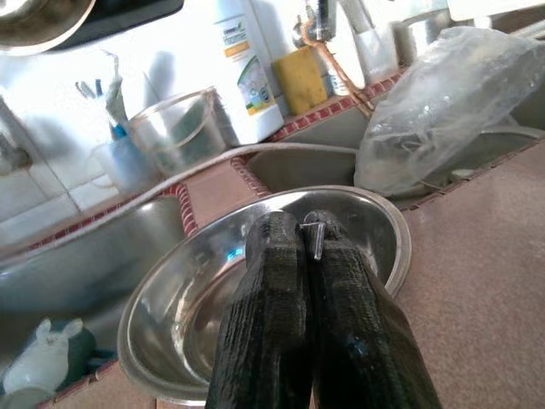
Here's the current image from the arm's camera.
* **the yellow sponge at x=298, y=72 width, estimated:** 0.067 metres
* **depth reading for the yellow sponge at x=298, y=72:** 0.550 metres
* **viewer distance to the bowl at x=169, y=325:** 0.198 metres
